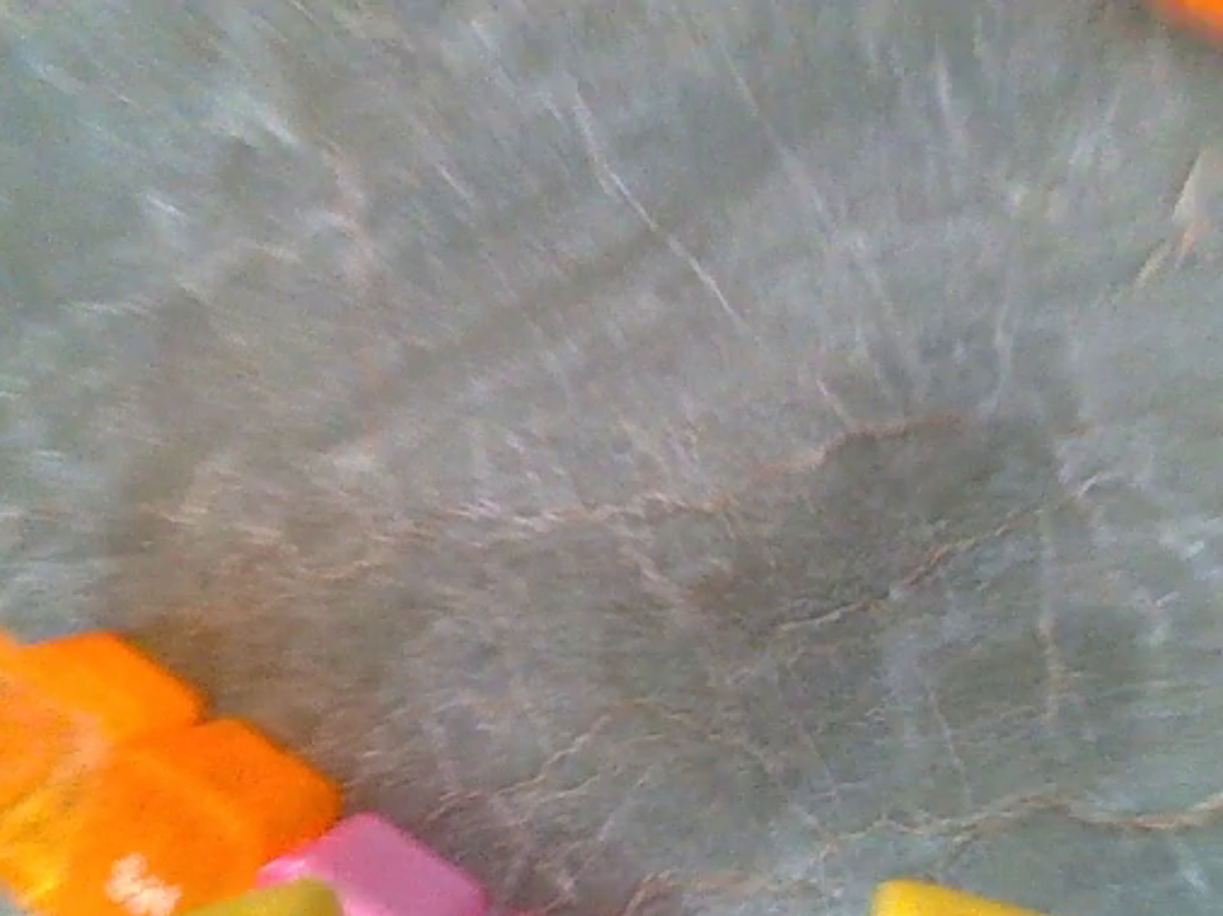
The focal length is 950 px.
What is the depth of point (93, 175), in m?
0.151
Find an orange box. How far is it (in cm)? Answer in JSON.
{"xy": [199, 803], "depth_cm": 13.4}
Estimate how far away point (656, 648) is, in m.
0.132
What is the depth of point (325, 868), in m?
0.131
